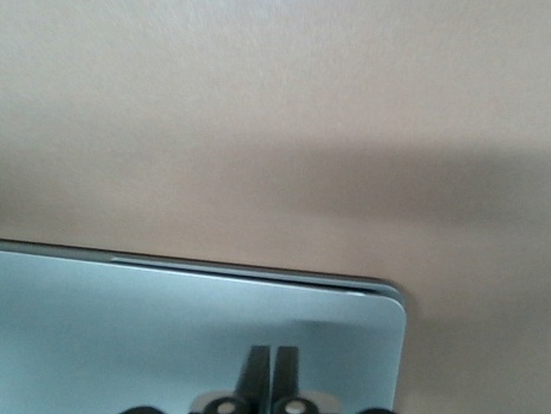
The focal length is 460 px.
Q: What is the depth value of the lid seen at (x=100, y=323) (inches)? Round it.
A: Depth: 8 inches.
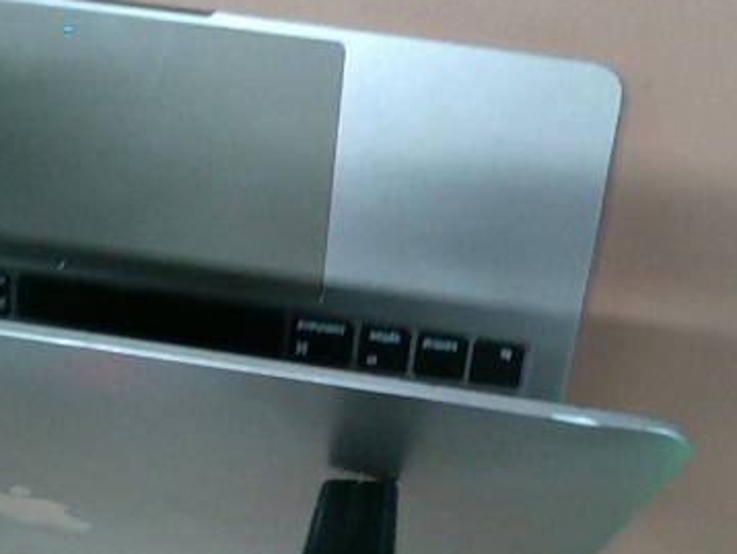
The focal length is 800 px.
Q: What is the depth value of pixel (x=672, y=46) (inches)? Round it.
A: Depth: 9 inches.
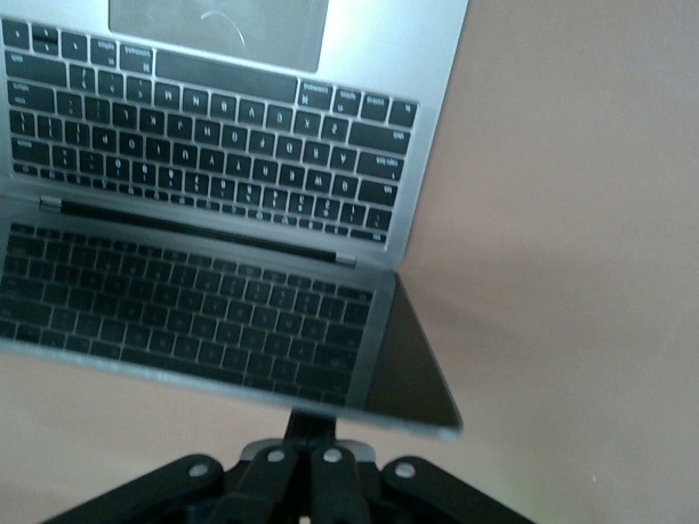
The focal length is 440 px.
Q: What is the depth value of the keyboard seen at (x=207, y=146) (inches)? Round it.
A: Depth: 12 inches.
